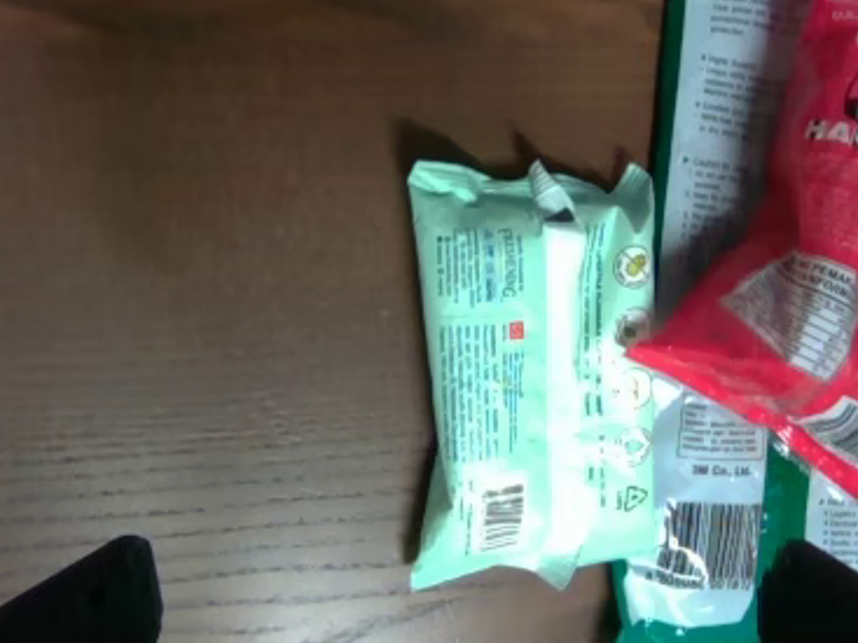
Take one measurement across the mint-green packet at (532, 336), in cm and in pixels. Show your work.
Physical span ≈ 12.6 cm
Edges: (531, 168), (534, 568)
Apparent span = sqrt((534 - 531)^2 + (568 - 168)^2) = 400 px
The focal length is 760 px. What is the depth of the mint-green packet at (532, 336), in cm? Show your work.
Depth = focal length * physical span / apparent span = 760 * 12.6 / 400 = 23.9 cm
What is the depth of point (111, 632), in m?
0.09
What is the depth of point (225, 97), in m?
0.22
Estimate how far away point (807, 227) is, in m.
0.22
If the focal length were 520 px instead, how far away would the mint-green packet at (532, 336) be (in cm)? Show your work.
Depth = focal length * physical span / apparent span = 520 * 12.6 / 400 = 16.4 cm
